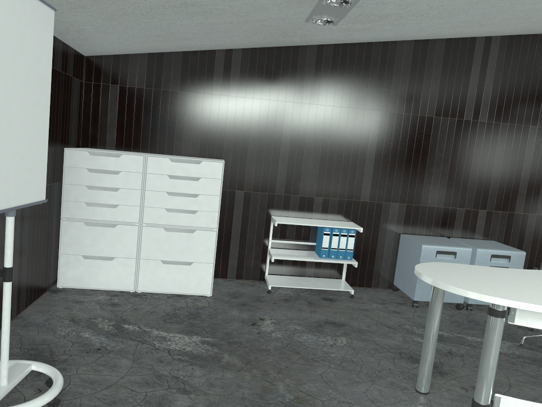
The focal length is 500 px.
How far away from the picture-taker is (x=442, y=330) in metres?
4.01

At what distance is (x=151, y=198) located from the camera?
416cm

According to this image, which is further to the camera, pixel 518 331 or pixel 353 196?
pixel 353 196

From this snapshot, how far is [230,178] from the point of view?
15.8 ft

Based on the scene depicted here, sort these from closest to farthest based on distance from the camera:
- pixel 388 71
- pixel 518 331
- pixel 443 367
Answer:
pixel 443 367
pixel 518 331
pixel 388 71

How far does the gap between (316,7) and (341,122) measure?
2.03 meters

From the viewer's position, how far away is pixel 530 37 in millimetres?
4932

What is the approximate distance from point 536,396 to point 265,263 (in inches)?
103

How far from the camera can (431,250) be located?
14.7 ft

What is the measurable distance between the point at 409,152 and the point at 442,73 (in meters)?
0.82

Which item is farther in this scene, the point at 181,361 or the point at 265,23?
the point at 265,23

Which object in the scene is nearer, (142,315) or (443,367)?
(443,367)

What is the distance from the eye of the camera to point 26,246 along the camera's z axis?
3.54m

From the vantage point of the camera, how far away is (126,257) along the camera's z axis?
4218 mm

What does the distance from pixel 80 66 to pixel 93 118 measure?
1.52 feet

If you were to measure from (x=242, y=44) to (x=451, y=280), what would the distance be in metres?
2.94

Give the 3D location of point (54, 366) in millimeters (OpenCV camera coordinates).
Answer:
(-1211, 912, 2817)

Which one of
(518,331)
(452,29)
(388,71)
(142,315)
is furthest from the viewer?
(388,71)

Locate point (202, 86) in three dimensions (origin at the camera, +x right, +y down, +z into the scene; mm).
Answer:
(-636, -1090, 4685)

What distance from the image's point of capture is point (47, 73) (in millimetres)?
2465

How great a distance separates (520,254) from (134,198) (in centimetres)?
345

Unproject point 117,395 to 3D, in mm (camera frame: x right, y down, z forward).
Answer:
(-783, 981, 2571)

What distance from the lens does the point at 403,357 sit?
134 inches
